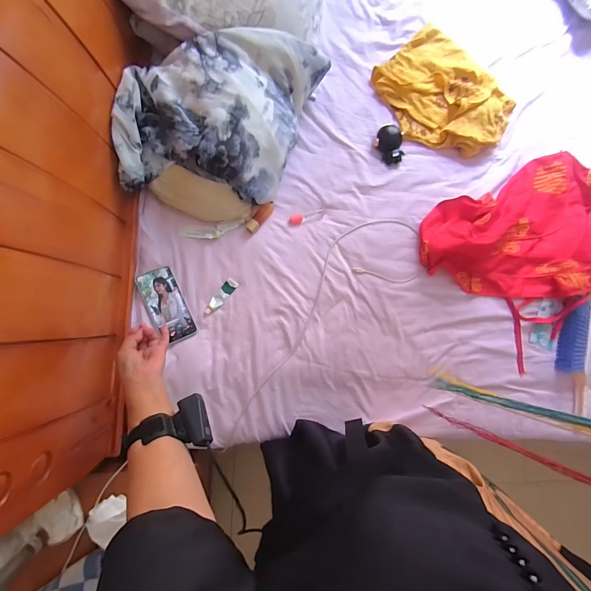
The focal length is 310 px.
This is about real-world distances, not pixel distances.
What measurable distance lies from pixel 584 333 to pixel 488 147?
535 millimetres

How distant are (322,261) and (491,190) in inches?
18.99

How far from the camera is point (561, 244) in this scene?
79.4 centimetres

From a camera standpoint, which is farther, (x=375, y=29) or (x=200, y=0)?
(x=375, y=29)

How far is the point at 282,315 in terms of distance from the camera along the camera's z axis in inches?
28.70

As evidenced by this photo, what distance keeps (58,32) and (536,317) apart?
1124 mm

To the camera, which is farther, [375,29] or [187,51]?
[375,29]

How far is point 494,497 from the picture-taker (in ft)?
1.088

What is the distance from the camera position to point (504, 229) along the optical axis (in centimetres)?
74.0

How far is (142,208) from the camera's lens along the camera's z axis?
0.683 meters

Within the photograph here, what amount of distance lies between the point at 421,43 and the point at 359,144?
1.061 feet

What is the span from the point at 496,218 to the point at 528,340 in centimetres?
32.5

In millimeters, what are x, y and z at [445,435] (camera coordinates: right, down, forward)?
(368, 343, 771)

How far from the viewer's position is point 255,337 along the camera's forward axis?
2.359ft

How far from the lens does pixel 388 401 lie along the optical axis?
2.524ft

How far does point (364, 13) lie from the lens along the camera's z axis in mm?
831

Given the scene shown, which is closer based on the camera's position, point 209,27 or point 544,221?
point 209,27

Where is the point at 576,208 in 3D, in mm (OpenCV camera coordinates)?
(732, -226, 819)

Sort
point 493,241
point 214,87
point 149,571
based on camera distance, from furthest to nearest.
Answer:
point 493,241 > point 214,87 > point 149,571

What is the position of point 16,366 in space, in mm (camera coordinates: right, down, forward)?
(-372, 95, 419)

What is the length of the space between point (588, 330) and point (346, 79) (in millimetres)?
887

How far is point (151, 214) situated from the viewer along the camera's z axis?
68.7cm

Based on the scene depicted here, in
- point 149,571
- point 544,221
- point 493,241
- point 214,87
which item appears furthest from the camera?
point 544,221
